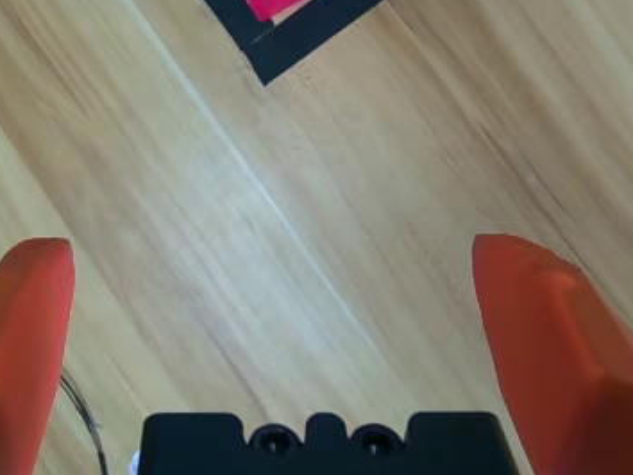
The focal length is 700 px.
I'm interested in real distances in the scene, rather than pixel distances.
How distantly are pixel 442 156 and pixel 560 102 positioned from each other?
5.5 centimetres

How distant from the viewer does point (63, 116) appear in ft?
1.09

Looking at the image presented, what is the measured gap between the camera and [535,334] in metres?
0.12

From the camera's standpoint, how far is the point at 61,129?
1.092 feet

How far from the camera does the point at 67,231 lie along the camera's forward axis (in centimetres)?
33.6

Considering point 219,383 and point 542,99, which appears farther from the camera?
point 219,383

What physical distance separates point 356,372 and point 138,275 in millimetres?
113

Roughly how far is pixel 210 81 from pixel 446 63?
0.11 meters

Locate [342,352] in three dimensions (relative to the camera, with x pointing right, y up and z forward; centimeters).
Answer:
(1.1, -5.3, 33.0)

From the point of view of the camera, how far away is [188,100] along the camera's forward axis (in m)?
0.33

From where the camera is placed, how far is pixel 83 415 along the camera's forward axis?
34.1 cm

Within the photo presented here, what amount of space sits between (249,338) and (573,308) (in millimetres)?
229

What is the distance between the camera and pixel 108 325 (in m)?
0.34

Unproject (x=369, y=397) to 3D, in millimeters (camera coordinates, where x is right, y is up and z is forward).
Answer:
(24, -74, 330)

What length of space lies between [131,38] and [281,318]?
152 mm

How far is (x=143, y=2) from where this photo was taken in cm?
32.6

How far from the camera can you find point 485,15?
31.5cm

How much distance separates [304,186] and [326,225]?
0.02 m

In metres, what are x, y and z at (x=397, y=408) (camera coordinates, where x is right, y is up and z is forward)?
(0.037, -0.078, 0.329)
